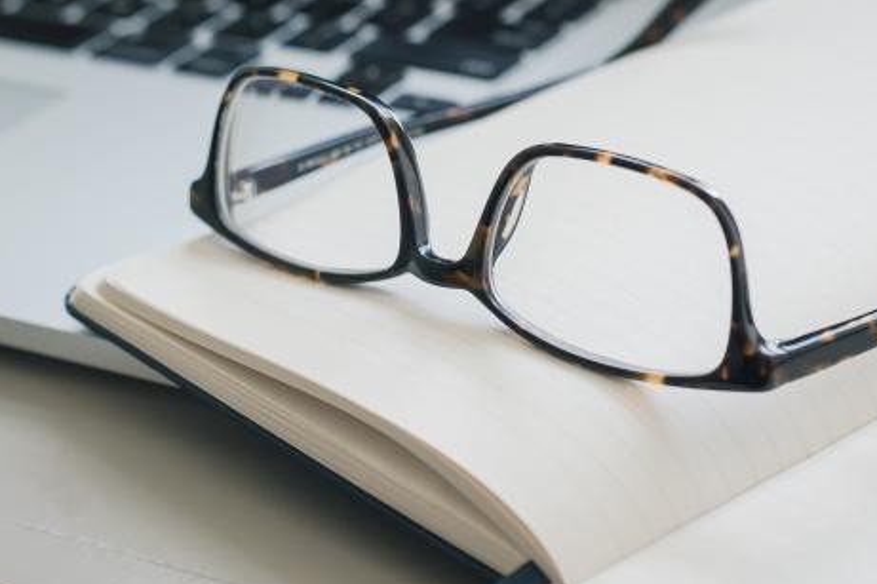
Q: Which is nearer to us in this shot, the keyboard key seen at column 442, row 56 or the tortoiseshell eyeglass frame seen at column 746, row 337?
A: The tortoiseshell eyeglass frame
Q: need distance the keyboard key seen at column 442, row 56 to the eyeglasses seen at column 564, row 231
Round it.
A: About 16cm
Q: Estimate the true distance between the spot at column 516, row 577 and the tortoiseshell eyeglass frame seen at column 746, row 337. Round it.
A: About 6cm
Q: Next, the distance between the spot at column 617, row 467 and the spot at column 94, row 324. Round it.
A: About 12cm
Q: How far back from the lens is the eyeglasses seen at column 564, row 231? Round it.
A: About 48cm
